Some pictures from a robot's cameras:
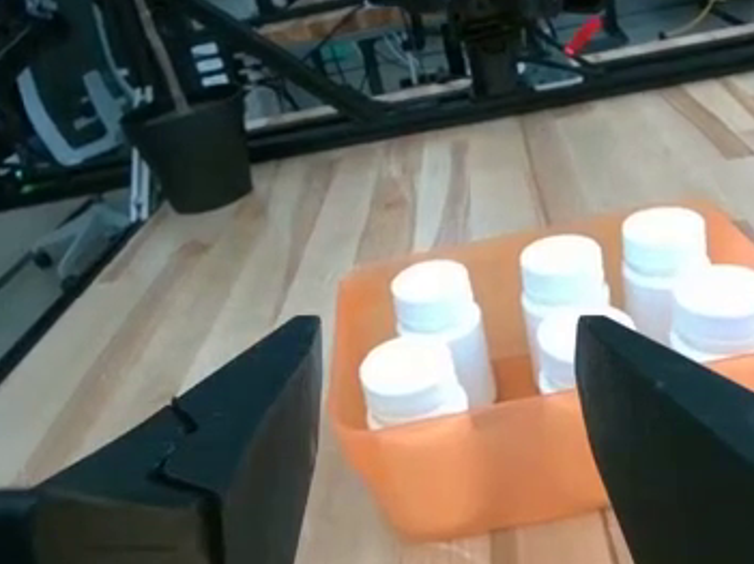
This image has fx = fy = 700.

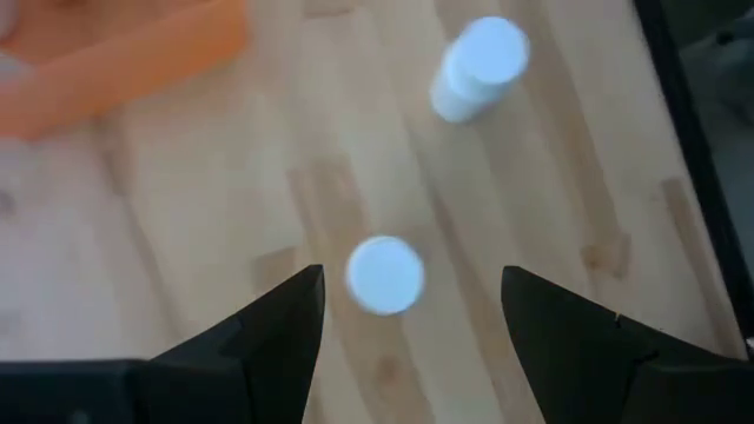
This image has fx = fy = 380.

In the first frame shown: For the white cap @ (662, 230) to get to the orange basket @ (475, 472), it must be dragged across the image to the left.
